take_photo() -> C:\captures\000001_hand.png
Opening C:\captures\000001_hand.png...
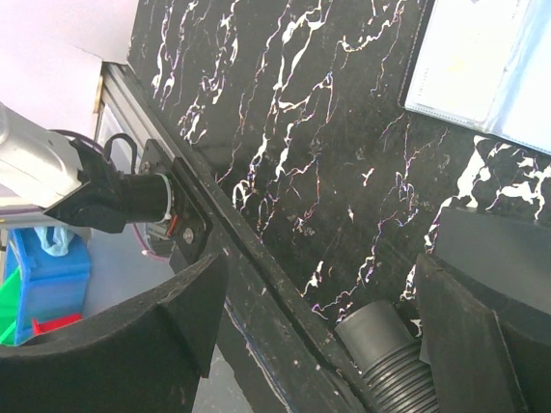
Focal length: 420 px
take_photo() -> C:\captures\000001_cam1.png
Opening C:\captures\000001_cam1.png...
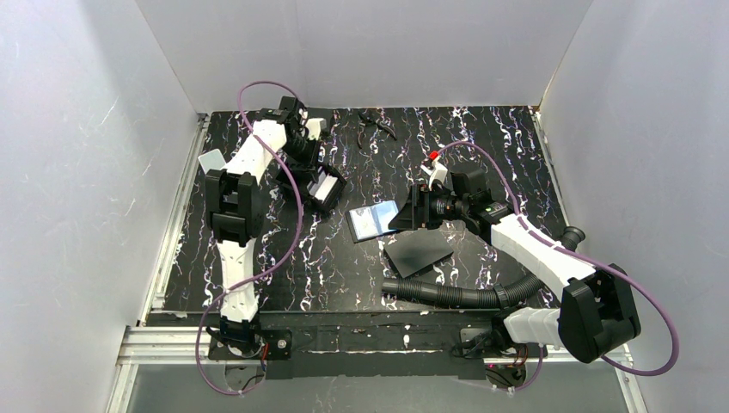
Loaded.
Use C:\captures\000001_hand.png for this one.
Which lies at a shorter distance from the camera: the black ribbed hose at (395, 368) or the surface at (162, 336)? surface at (162, 336)
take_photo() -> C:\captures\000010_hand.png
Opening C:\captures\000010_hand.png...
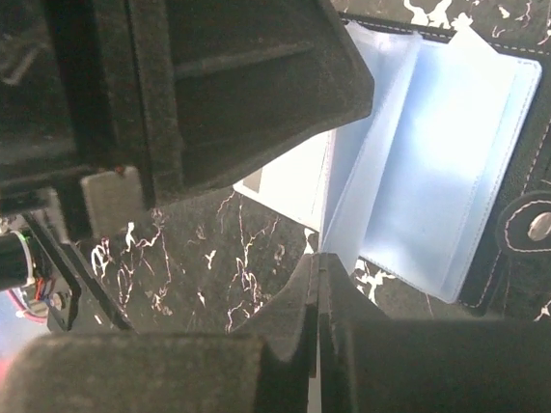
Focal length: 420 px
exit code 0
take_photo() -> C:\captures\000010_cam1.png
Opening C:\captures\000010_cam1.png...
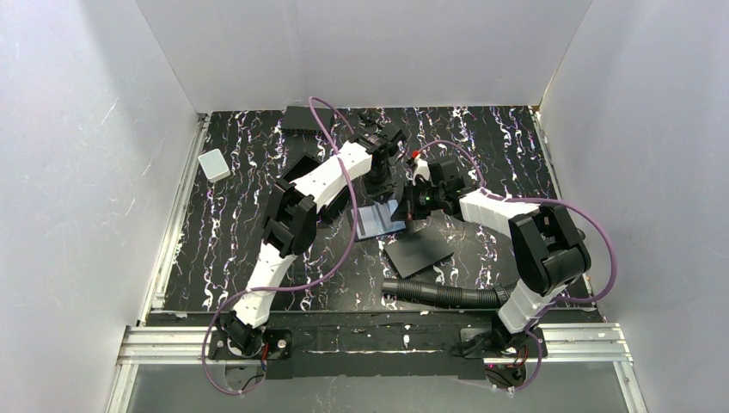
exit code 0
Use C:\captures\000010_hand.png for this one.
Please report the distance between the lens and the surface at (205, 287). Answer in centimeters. 29.5
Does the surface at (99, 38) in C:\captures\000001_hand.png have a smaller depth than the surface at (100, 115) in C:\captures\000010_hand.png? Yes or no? No.
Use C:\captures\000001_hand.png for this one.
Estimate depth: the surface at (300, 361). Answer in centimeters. 38.7
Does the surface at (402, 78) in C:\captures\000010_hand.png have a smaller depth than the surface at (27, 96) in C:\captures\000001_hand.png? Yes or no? Yes.
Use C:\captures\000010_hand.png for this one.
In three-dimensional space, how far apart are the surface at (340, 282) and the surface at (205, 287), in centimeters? 20.0
